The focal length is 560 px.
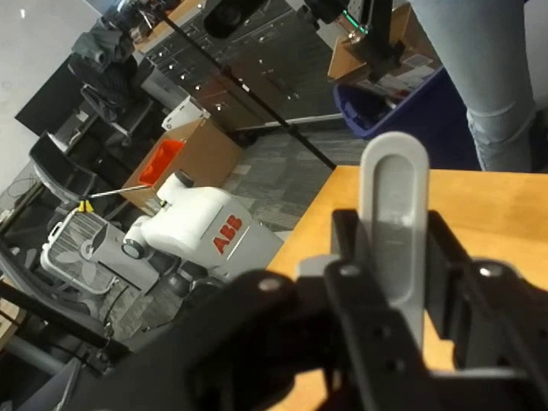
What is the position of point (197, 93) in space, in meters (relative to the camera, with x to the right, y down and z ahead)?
(-0.486, -0.711, 3.521)

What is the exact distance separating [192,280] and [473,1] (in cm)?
151.9

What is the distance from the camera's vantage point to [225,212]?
1.766 metres

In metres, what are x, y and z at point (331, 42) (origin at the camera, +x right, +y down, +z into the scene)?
(0.201, -0.575, 1.945)

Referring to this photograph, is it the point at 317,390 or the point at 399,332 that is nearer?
the point at 399,332

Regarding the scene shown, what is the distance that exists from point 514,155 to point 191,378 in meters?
1.185

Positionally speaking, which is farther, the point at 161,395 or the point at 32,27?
the point at 32,27

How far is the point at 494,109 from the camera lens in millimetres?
1057

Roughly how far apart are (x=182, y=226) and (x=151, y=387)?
1.706 meters

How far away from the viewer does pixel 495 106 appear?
1048mm

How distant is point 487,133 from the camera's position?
1.125 m

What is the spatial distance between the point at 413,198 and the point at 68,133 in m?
5.056

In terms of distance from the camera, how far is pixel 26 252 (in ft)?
14.638

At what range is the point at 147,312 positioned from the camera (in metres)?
3.164

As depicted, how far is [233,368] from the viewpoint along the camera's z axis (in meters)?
0.110

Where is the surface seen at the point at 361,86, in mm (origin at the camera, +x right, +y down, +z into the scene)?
(262, -357, 1657)

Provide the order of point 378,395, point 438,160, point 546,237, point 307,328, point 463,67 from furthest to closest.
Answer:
point 438,160
point 463,67
point 546,237
point 307,328
point 378,395

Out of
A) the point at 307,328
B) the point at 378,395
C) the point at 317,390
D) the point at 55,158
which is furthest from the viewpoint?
the point at 55,158

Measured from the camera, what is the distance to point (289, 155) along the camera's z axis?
9.768 ft

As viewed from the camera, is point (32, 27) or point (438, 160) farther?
point (32, 27)

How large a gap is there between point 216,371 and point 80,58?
438.3 cm

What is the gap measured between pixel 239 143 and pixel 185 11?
1237 millimetres

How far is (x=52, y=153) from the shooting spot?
4.620 metres
